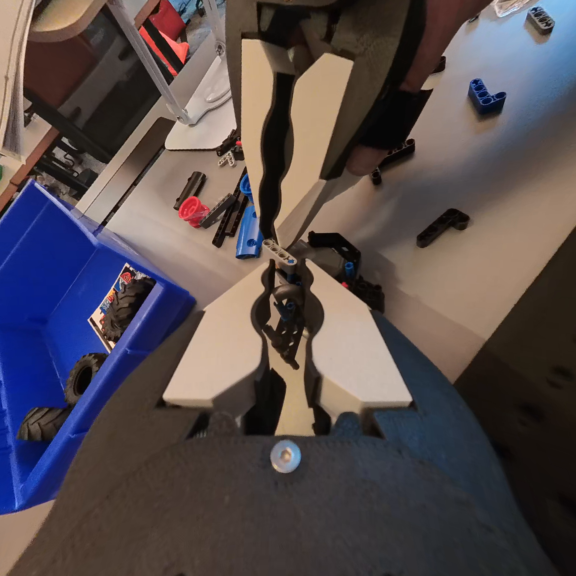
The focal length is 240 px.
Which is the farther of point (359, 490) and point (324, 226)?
point (324, 226)

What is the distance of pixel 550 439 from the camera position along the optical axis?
0.100 meters

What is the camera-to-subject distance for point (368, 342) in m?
0.080

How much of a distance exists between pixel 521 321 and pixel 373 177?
14.2 centimetres

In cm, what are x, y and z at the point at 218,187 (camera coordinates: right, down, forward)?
(-8.7, -12.6, 30.2)

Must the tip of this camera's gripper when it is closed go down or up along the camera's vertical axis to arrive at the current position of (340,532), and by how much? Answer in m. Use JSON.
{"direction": "down", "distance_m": 0.056}

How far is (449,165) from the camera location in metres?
0.180

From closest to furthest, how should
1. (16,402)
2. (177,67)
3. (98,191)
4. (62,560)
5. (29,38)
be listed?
1. (62,560)
2. (29,38)
3. (16,402)
4. (98,191)
5. (177,67)

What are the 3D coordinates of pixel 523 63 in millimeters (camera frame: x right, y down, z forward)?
(178, -169, 182)

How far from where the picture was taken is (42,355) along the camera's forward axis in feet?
1.066

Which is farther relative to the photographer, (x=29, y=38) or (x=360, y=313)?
(x=29, y=38)

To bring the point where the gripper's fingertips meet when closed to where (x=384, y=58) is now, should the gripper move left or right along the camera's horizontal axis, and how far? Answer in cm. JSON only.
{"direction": "right", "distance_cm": 3.1}

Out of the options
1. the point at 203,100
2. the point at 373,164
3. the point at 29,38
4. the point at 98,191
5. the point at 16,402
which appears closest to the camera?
the point at 373,164

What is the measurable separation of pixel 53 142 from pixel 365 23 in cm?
171.7

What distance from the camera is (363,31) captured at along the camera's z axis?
78 millimetres

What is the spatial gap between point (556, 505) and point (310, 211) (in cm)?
15.9

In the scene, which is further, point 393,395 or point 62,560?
point 393,395

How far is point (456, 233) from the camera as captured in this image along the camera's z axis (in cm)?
16.2

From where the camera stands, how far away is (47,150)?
118.0 centimetres

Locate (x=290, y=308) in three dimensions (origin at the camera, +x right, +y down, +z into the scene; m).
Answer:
(0.001, 0.012, 0.139)

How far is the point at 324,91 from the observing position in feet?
0.307

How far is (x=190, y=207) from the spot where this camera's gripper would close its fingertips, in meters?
0.197

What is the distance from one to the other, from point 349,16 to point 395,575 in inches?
5.45

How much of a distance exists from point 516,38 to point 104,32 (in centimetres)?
139.6

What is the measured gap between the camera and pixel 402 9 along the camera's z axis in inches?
2.74

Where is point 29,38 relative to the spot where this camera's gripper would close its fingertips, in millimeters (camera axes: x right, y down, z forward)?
(-221, -198, 55)

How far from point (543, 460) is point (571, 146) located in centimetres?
18.1
